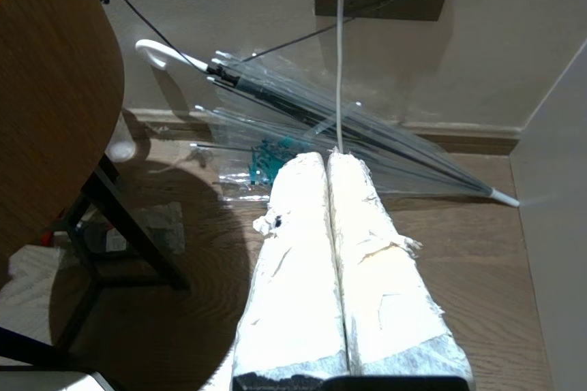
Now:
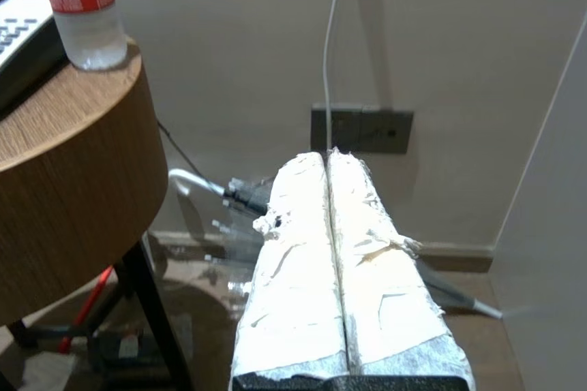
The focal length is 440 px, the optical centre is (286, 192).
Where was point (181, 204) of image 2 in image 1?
[158, 78]
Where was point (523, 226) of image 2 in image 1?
[567, 113]
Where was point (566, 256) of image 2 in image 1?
out of view
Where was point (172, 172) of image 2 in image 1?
[138, 44]
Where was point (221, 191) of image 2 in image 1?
[203, 67]
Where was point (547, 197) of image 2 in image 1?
out of view
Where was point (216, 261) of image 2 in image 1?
[205, 140]
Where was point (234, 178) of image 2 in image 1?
[218, 51]
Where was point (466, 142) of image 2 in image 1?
[519, 5]
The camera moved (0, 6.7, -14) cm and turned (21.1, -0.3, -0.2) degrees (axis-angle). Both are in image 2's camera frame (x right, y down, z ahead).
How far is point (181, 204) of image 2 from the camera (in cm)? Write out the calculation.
In image 1: (158, 78)
Lens distortion: small
Without the rotation = (158, 78) rotated by (-21.1, 0.3, 0.2) degrees = (164, 242)
Disparity in y = 242 - 204 = 38 px
Pixels from centre = 242 - 192 = 50 px
Depth = (focal length * move down - pixels from centre * move ahead) / disparity = (440 * 6.7 - 50 * (-14)) / 38 = (2948 - (-700)) / 38 = 3648 / 38 = 96.0 cm
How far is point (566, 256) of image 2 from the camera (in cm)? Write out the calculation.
In image 1: out of view, so can't triangulate
Depth by eye ~ 67.8 cm
